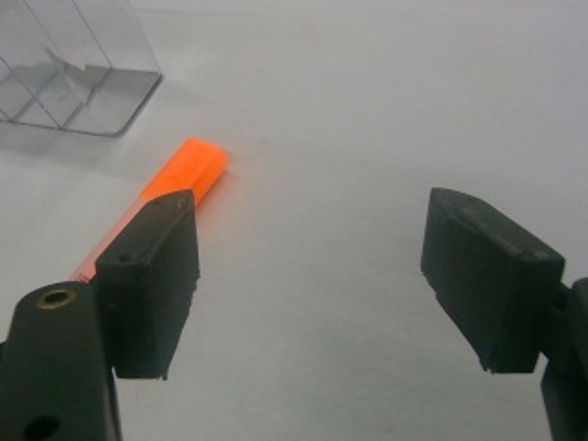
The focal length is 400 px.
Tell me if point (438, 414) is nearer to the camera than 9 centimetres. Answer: no
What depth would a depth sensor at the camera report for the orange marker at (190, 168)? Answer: It's about 18.6 centimetres away.
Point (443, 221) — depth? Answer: It's roughly 9.0 centimetres from the lens.
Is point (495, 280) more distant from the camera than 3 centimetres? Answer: yes
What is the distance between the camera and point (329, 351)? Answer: 14.6 centimetres, roughly.
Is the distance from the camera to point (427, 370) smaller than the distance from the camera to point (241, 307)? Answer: yes
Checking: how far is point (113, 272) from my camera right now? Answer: I'd say 6.7 centimetres.
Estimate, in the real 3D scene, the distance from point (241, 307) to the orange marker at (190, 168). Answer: The distance is about 7.0 centimetres.
